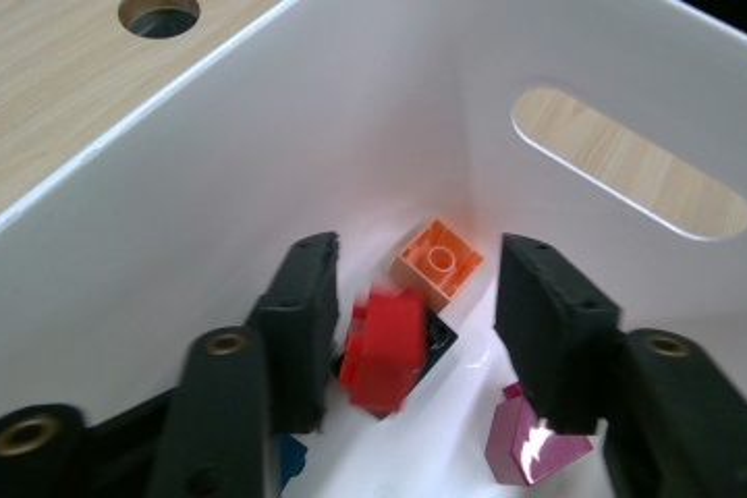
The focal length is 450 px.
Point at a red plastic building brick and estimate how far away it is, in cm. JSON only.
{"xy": [386, 343], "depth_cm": 16.2}
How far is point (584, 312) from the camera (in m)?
0.07
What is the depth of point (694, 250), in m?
0.16
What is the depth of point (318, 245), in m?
0.10
